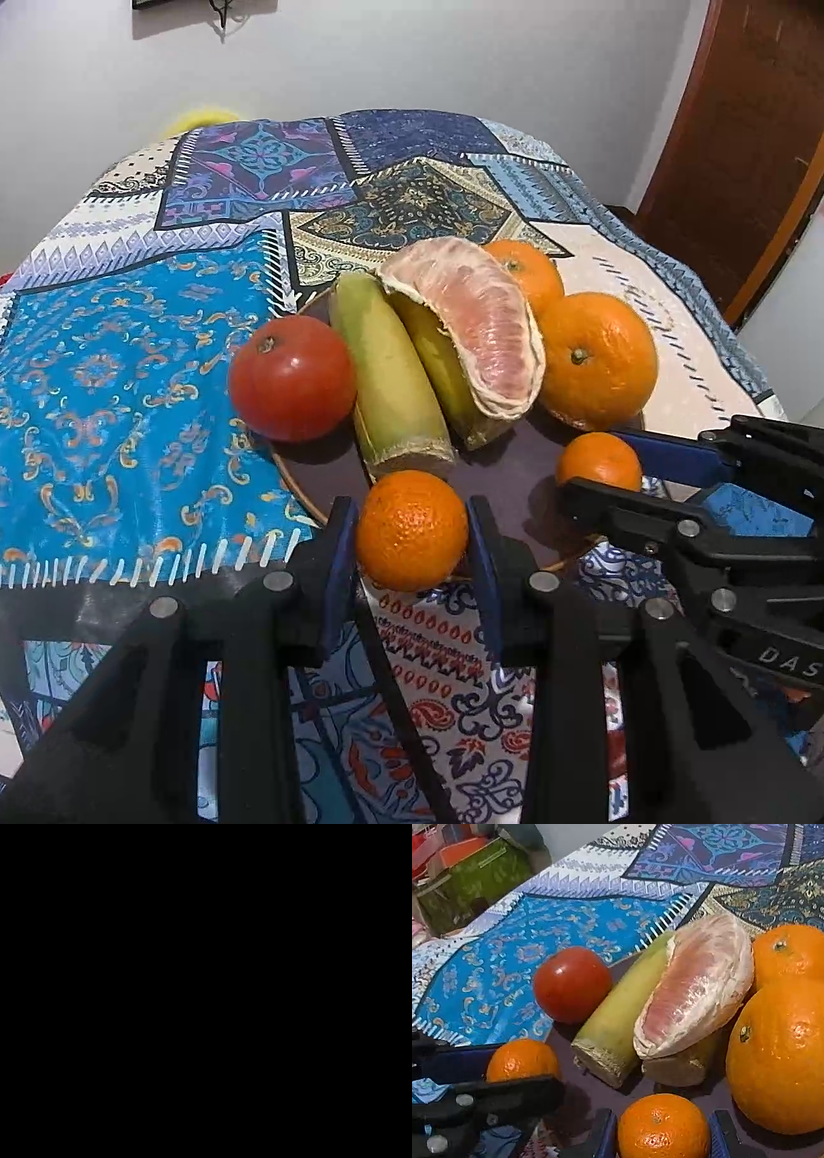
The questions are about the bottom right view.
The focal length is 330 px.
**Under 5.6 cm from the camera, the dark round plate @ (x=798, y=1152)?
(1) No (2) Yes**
1

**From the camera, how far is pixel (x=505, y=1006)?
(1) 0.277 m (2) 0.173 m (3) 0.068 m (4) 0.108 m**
1

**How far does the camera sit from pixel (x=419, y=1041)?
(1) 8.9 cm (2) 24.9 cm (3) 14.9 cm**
3

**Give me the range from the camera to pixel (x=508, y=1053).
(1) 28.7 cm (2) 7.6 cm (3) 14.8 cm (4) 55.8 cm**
3

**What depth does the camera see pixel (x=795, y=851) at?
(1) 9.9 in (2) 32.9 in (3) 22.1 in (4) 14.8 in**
4

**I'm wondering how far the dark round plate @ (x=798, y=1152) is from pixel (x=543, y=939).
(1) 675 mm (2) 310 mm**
2

